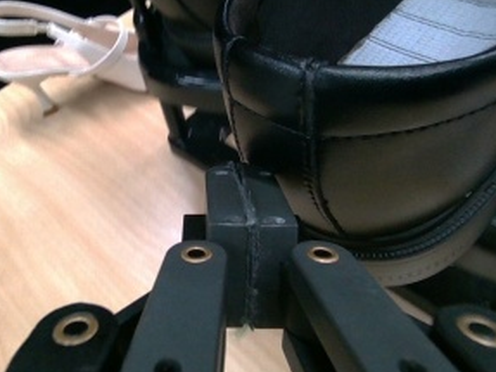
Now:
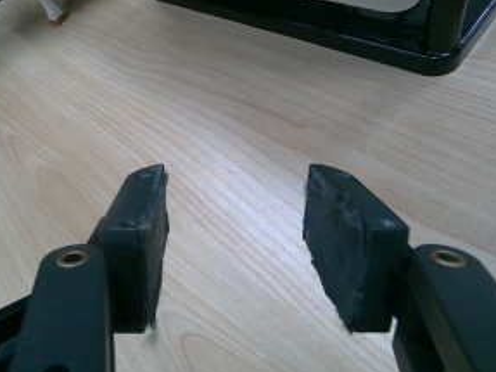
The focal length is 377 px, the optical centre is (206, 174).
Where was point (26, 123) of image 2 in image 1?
[14, 294]
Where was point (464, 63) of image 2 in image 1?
out of view
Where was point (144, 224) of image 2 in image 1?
on the gripper
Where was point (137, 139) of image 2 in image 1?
hidden
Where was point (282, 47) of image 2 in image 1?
hidden
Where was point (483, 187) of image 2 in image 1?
out of view
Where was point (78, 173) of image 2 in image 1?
out of view
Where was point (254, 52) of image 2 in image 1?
hidden
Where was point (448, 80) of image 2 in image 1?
out of view
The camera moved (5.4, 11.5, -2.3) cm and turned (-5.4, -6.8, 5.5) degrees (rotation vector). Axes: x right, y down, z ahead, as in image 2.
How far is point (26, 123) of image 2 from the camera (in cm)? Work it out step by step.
In image 1: (14, 294)
Lens distortion: small
Corrected for the turn = (14, 294) rotated by (5.4, 6.8, -5.5) degrees = (81, 265)
Parallax in y = 265 - 123 = 142 px
Pixels from centre = 265 - 174 = 91 px
Depth = (focal length · move down - pixels from centre · move ahead) / parallax = (377 · 11.5 - 91 · (-2.3)) / 142 = (4335.5 - (-209.3)) / 142 = 4544.8 / 142 = 32.0 cm
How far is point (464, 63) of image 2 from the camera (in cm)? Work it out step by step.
In image 1: out of view, so can't triangulate
Estimated depth ≈ 20.7 cm
